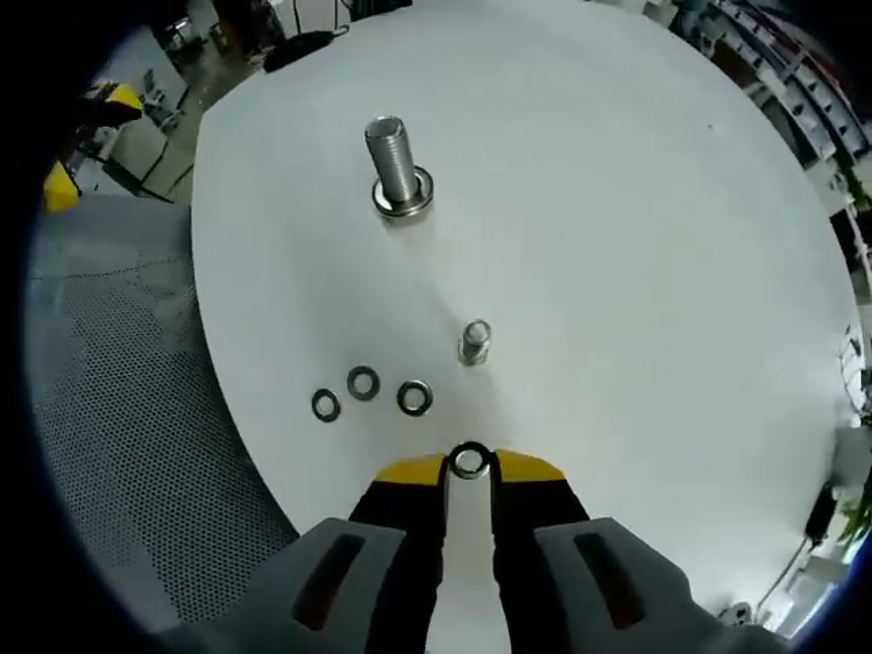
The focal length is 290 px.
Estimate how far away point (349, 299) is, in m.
0.157
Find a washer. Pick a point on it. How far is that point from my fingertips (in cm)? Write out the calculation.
Where the fingertips would meet: pixel (481, 444), depth ~ 12.8 cm
Washer: pixel (361, 371), depth ~ 14.8 cm
Forward = object depth - fingertip depth = 14.8 - 12.8 = 2.0 cm
Right of the fingertips ~ -6.3 cm
Down from the fingertips ~ -3.1 cm
Total distance = sqrt(forward**2 + right**2 + down**2) = sqrt(2.0**2 + (-6.3)**2 + (-3.1)**2) = 7.3 cm
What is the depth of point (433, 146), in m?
0.176
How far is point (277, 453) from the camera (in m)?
0.141
